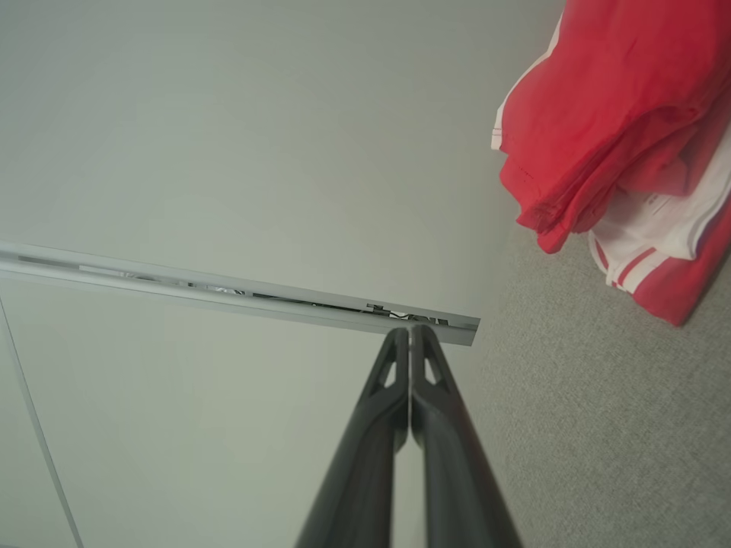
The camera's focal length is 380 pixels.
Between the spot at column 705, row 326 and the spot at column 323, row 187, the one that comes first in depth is the spot at column 705, row 326.
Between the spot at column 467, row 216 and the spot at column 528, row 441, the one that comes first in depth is the spot at column 528, row 441.
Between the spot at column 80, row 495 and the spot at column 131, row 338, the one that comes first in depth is the spot at column 131, row 338.
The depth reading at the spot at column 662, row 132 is 16.4 cm.
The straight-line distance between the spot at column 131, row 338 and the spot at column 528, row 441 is 83.0 cm.
